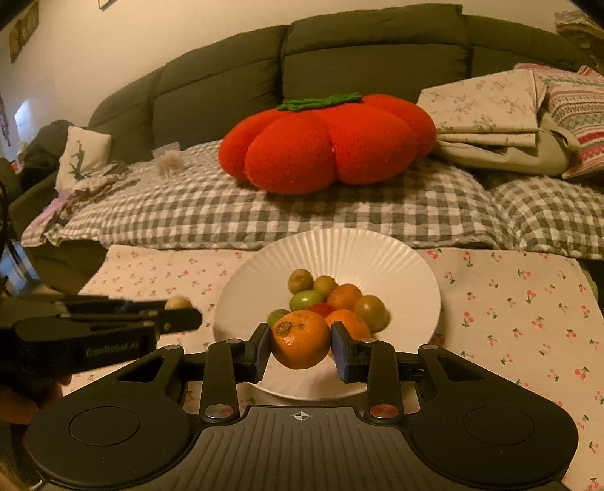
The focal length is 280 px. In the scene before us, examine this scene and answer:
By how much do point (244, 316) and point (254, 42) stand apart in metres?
0.963

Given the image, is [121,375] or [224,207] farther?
[224,207]

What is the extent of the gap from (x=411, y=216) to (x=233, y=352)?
1.025 feet

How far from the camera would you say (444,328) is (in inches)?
9.72

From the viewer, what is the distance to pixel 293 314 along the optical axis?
0.142m

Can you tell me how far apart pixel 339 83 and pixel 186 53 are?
746 millimetres

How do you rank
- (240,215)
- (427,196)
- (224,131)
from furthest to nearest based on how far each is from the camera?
(224,131) > (240,215) > (427,196)

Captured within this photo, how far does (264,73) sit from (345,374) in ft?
3.129

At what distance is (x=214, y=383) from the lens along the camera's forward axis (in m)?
0.069

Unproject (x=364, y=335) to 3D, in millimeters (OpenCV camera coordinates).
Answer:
(47, 57, 208)

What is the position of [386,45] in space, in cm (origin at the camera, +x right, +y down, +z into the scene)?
(24.3, -62.5, 61.5)

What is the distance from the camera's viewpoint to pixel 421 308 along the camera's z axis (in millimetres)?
230

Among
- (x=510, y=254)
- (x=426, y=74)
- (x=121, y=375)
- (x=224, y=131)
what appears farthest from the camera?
(x=224, y=131)

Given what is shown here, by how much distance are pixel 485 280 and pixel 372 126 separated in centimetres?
23.6

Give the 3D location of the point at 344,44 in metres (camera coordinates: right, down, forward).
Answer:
(0.124, -0.658, 0.663)

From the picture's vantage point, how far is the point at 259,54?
2.500 ft

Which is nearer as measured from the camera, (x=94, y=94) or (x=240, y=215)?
(x=240, y=215)

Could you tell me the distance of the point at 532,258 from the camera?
260mm

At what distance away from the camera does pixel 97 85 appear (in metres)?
1.061

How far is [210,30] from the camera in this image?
2.783ft

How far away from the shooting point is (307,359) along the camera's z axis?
12.7 centimetres

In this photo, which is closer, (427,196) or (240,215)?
(427,196)

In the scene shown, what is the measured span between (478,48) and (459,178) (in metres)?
0.565
